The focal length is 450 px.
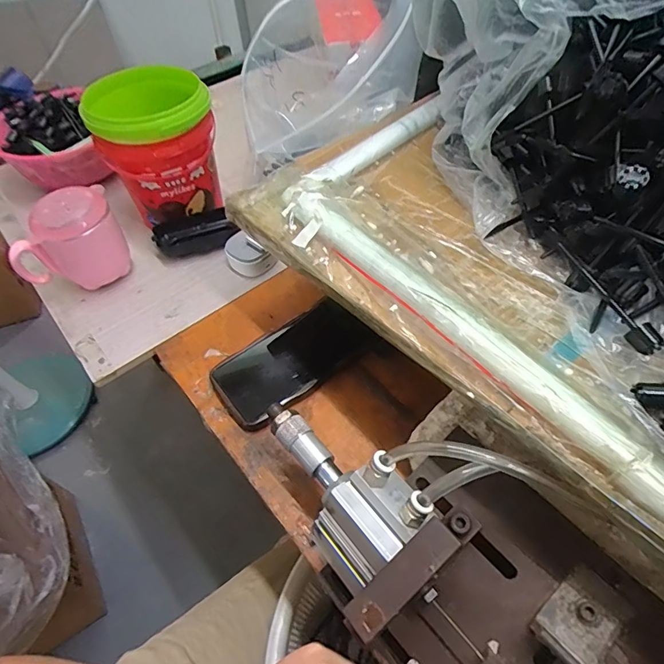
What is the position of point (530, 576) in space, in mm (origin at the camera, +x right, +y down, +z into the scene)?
(124, 152, 278)

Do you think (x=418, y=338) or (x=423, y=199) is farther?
(x=423, y=199)

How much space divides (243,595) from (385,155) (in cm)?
49.4

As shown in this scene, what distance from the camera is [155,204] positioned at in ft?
1.752

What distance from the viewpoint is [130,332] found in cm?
48.4

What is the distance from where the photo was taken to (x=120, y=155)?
0.478 metres

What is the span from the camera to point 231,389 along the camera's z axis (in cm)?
42.6

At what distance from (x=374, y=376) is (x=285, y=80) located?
16.27 inches

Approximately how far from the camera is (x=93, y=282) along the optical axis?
1.703 feet

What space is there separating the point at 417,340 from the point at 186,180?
37.1cm

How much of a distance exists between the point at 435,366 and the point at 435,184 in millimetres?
183

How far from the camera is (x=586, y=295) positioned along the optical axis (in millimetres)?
285

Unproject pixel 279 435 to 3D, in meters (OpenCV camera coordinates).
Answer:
(-0.038, 0.075, 0.324)

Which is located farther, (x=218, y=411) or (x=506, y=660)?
(x=218, y=411)

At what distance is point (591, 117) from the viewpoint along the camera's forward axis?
0.298m

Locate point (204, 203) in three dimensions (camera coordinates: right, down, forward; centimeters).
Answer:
(-15.8, -16.0, 55.8)

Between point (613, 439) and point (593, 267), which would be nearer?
point (613, 439)

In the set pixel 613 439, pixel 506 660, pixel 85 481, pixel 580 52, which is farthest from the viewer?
pixel 85 481

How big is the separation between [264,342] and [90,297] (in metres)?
0.229

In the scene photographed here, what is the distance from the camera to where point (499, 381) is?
0.254 metres

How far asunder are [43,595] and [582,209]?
932 mm

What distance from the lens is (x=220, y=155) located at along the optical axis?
33.40 inches

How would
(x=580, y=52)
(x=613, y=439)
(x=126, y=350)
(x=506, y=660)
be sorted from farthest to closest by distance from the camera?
1. (x=126, y=350)
2. (x=580, y=52)
3. (x=506, y=660)
4. (x=613, y=439)
